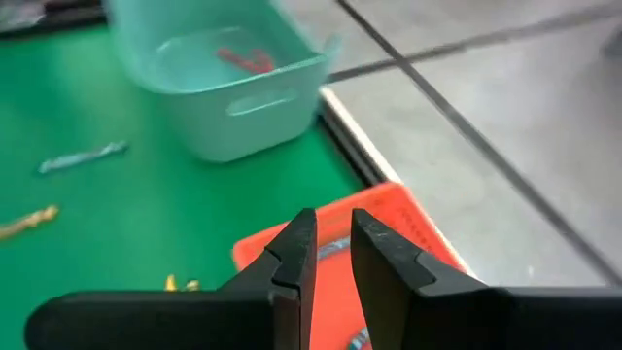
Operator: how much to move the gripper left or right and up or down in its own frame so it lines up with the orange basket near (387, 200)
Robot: 5.9 centimetres to the right, then 6.7 centimetres down.
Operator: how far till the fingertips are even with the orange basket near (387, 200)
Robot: 15.9 centimetres.
